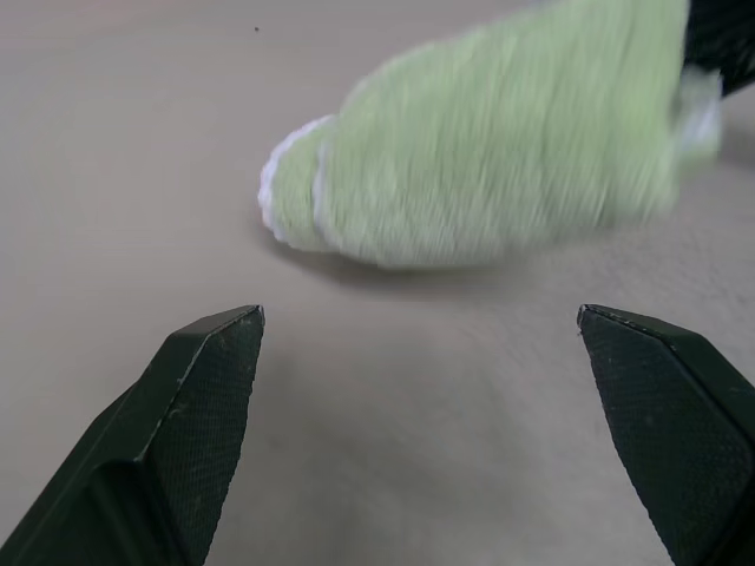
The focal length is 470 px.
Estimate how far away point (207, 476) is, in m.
0.072
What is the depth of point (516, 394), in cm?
15.0
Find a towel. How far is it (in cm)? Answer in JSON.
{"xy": [496, 142], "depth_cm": 11.7}
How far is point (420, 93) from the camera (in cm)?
12.7
